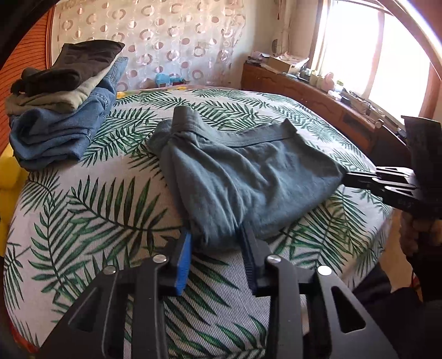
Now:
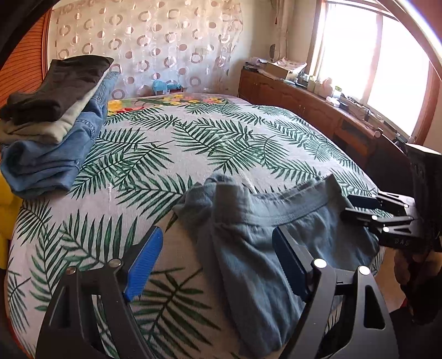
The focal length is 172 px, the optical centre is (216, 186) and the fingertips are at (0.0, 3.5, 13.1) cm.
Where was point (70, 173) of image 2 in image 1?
[81, 142]
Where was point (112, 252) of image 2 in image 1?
[123, 211]
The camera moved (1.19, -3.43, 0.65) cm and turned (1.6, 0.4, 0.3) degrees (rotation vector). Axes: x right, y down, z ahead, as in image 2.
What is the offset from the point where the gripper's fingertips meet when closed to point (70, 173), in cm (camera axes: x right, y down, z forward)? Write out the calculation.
Match in image 1: (81, 142)
Lens distortion: too large to triangulate
Estimated depth ≈ 15.6 cm
Right of the camera ≈ -18.4 cm
Down from the camera ≈ -1.7 cm
From the fingertips = (right, down, depth) − fingertips = (-18.4, -1.7, 15.6) − (0.0, 3.5, 13.1) = (-18.4, -5.2, 2.5) cm
Would the fingertips close on that exact spot? no
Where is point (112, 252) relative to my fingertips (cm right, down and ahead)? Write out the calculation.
Match in image 1: (123, 211)
Lens distortion: too large to triangulate
Estimated depth ≈ 12.8 cm
Right of the camera ≈ -9.6 cm
Down from the camera ≈ 6.1 cm
From the fingertips = (right, down, depth) − fingertips = (-9.6, 6.1, 12.8) − (0.0, 3.5, 13.1) = (-9.6, 2.6, -0.3) cm
Would the fingertips close on that exact spot? no
